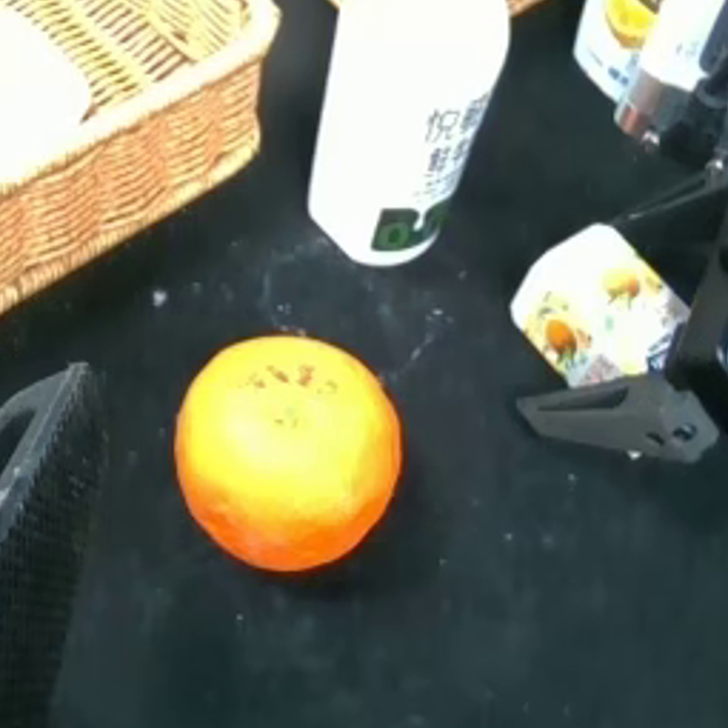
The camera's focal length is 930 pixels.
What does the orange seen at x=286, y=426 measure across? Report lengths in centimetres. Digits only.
6.8
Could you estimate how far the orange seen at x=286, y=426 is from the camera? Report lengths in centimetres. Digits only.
27.0
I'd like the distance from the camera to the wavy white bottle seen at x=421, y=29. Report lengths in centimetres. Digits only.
29.3
